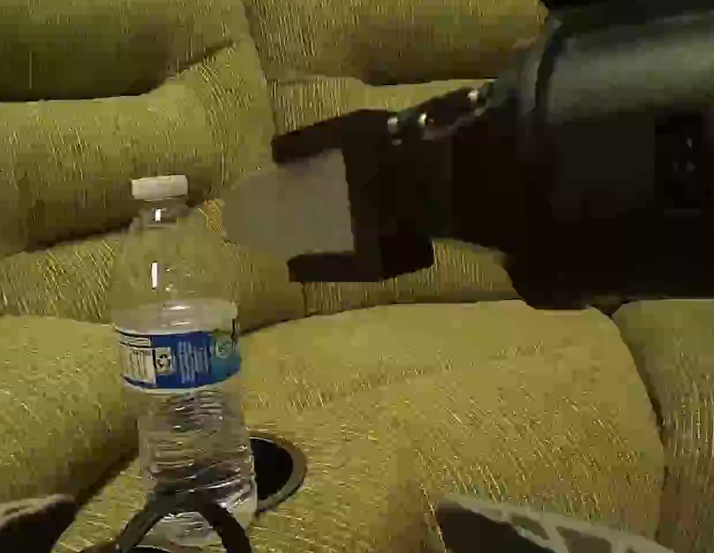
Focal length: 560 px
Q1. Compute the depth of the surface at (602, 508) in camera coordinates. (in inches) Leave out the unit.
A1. 20.8

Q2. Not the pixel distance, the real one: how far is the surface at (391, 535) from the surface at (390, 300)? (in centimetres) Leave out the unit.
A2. 68.3

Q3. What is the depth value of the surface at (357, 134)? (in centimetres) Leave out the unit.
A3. 13.7

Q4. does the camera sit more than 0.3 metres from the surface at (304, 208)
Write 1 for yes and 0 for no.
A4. 0

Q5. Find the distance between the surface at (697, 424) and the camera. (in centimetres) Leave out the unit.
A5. 59.2

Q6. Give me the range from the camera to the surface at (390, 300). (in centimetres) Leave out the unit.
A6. 100.9

